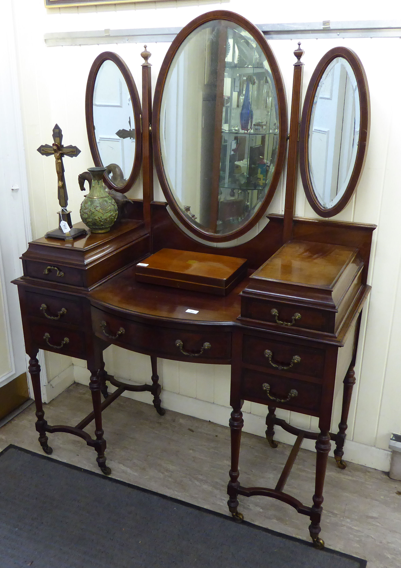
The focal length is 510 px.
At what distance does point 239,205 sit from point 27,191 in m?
1.10

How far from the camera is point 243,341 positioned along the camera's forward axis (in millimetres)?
1865

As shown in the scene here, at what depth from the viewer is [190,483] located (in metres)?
2.34

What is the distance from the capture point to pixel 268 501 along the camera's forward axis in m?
2.26

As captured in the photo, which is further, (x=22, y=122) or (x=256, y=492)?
(x=22, y=122)

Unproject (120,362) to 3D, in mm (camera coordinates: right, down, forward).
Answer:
(-458, 448, 2930)

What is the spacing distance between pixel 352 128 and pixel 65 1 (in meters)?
1.47

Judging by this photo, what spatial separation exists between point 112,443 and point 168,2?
81.6 inches

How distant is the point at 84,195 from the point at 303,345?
48.4 inches

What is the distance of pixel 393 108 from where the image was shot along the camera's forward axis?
1.95 metres

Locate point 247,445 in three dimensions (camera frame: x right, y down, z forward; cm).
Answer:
(24, 81, 260)

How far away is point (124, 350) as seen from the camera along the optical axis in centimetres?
288

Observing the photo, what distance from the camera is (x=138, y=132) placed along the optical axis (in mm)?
2369

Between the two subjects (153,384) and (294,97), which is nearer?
(294,97)

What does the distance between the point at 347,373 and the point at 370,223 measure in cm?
67

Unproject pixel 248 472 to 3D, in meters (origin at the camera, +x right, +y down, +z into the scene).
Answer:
(0.22, 0.88, 2.41)

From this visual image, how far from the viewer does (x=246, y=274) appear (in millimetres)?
2244

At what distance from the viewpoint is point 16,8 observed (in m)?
2.35

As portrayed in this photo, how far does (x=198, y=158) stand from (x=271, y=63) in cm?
49

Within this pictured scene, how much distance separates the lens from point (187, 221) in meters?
2.36

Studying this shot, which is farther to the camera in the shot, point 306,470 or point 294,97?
point 306,470
